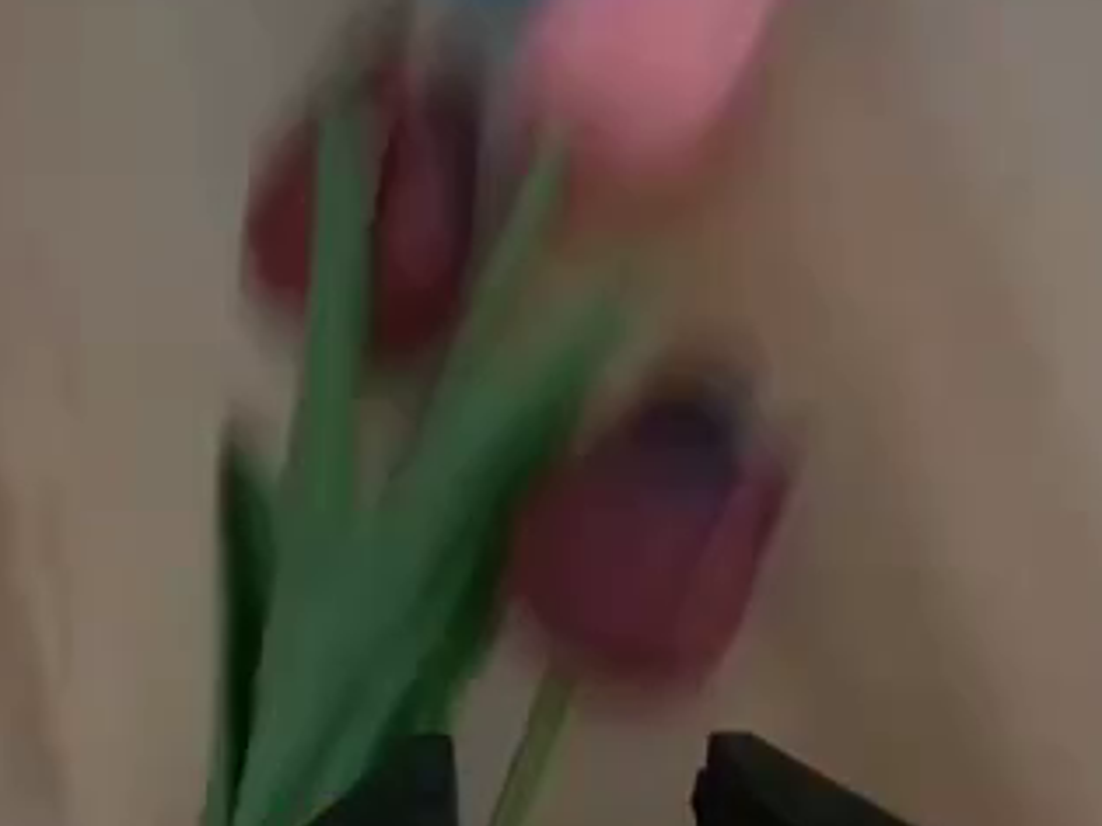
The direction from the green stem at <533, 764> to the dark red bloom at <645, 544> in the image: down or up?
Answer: up
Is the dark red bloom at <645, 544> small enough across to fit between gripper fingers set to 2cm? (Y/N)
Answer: N.
